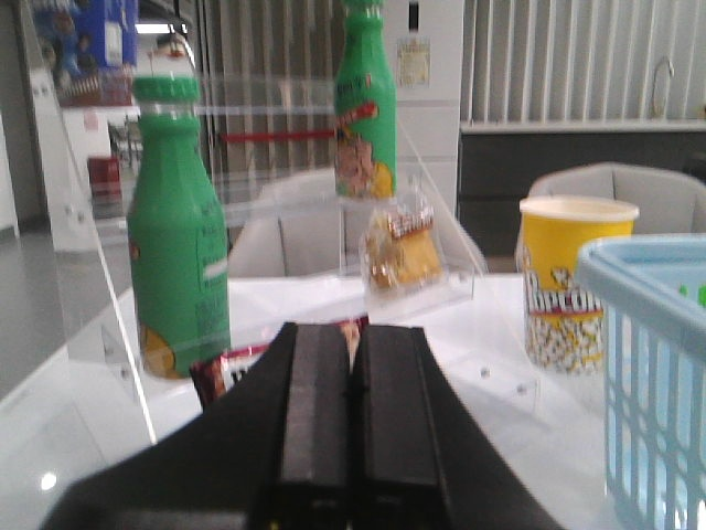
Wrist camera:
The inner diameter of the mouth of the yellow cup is 3.9 in.
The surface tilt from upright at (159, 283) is 0 deg.
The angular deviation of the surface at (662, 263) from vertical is 14 deg.
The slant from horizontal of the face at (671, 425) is 81 deg.
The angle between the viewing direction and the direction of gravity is 74 deg.
